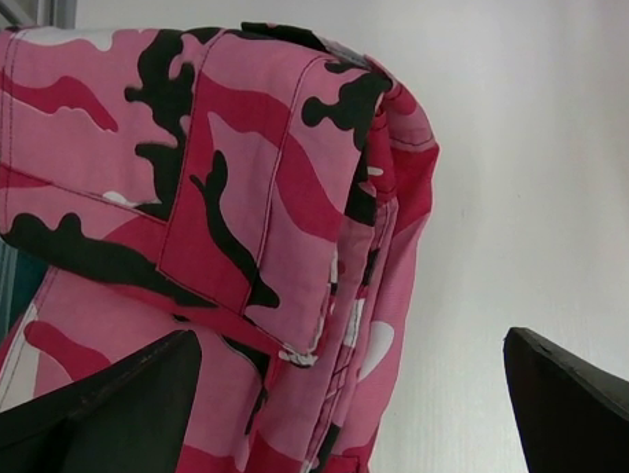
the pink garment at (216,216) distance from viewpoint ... 30.4 cm
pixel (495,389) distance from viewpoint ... 43.9 cm
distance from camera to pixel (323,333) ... 30.6 cm
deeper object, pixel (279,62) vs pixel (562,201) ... pixel (562,201)
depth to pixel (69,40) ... 32.8 cm
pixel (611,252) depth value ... 46.3 cm
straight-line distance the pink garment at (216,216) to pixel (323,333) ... 8.9 cm
